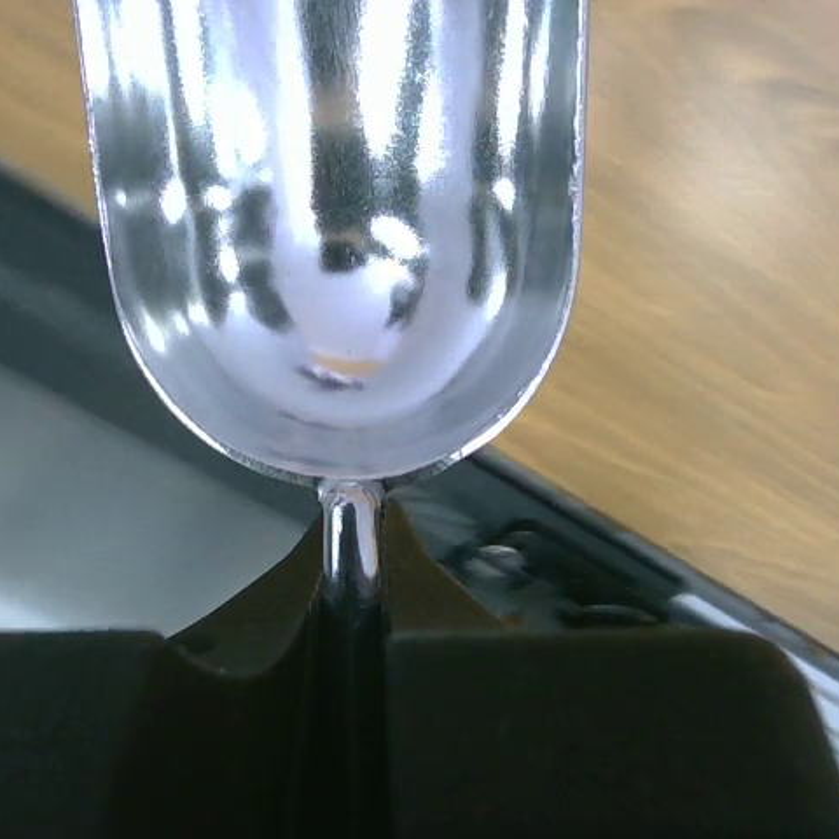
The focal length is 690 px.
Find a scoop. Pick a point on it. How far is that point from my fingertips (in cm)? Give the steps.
Where the fingertips would meet: at (364, 514), depth ≈ 14.9 cm
Scoop: at (339, 182), depth ≈ 10.0 cm
Ahead = object depth − fingertip depth = 10.0 − 14.9 = -4.9 cm
Right of the fingertips ≈ -0.2 cm
Down from the fingertips ≈ -5.5 cm
Straight-line distance = √(ahead² + right² + down²) = √((-4.9)² + (-0.2)² + (-5.5)²) = 7.4 cm
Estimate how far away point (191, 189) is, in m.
0.10
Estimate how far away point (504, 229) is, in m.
0.11
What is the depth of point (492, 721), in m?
0.03
